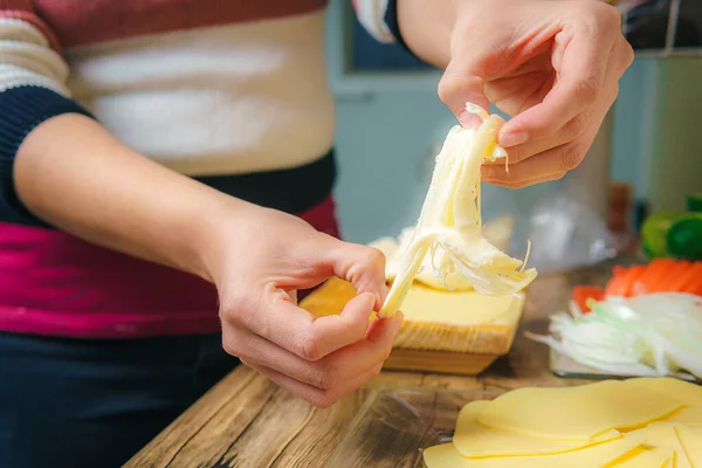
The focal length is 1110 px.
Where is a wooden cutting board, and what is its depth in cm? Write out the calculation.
Position in the image: (431, 335)
Opposite edges: (300, 304), (508, 351)
Size in pixels = sqrt((508 - 300)**2 + (351 - 304)**2) = 213 px
Physical size ~ 15.0 cm
Depth = focal length * physical size / size in pixels = 1110 * 15.0 / 213 = 78.2 cm
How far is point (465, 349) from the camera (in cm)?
77.1
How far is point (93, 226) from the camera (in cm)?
71.3
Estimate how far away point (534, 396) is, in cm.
72.2
